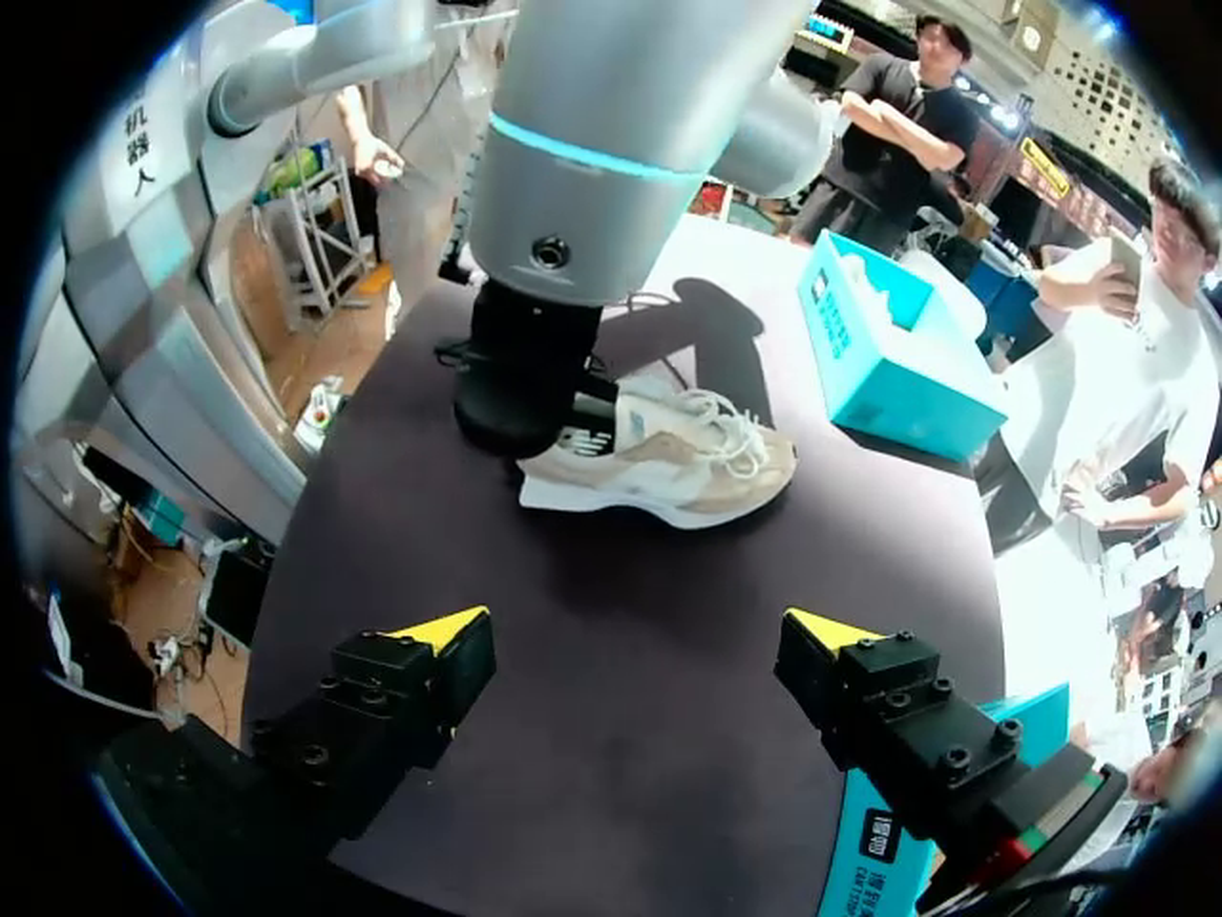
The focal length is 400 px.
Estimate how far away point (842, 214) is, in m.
1.071
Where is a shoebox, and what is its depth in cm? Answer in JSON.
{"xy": [905, 381], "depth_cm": 42.4}
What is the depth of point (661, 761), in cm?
28.7
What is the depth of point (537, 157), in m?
0.103
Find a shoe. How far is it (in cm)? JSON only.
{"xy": [694, 463], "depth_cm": 35.0}
